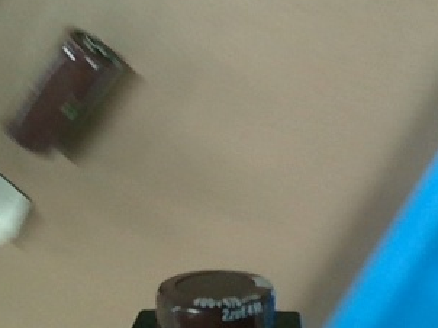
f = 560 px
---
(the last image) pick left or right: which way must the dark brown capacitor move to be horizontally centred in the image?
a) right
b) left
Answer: a) right
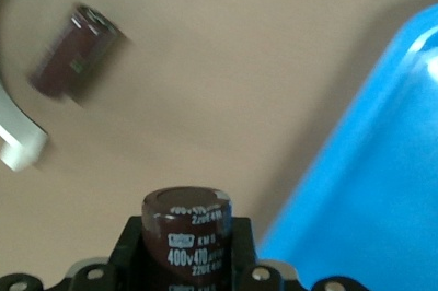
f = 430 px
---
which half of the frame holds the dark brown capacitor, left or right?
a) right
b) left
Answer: b) left
